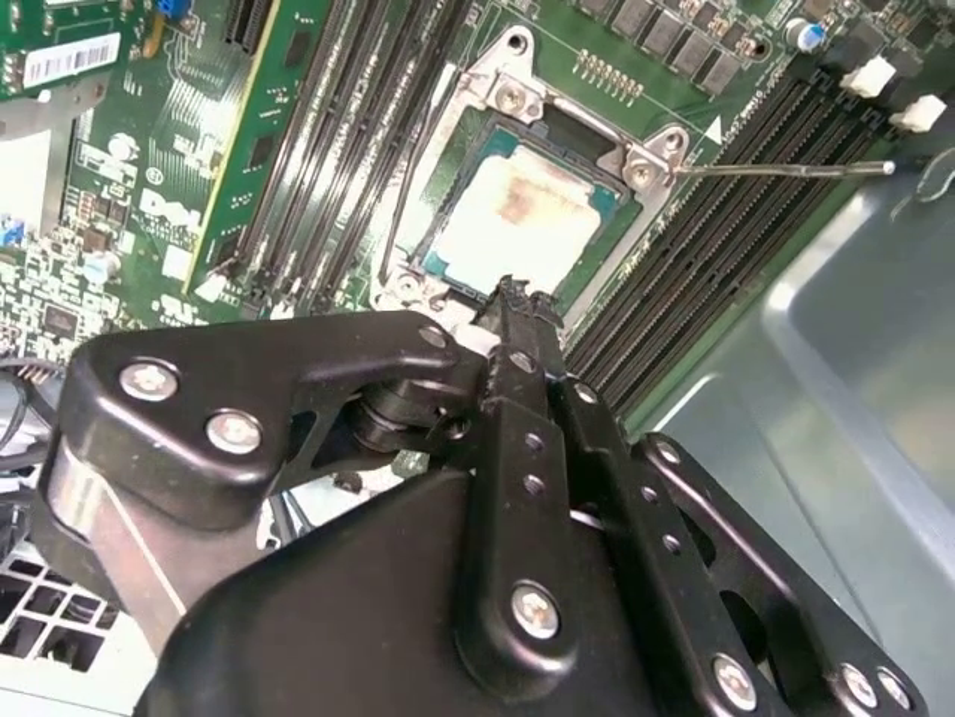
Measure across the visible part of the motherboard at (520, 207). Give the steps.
Actual span ≈ 25.6 cm
Edge pixels: (61, 207), (839, 207)
Span in the image = 839 − 61 = 778 px
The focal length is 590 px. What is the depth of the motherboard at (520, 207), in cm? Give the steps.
Depth = focal length × actual span / span in the image = 590 × 25.6 / 778 = 19.4 cm
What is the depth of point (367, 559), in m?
0.066
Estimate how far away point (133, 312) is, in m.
0.217
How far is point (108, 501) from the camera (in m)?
0.066
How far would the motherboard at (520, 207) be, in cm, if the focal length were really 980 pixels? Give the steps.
Depth = focal length × actual span / span in the image = 980 × 25.6 / 778 = 32.2 cm
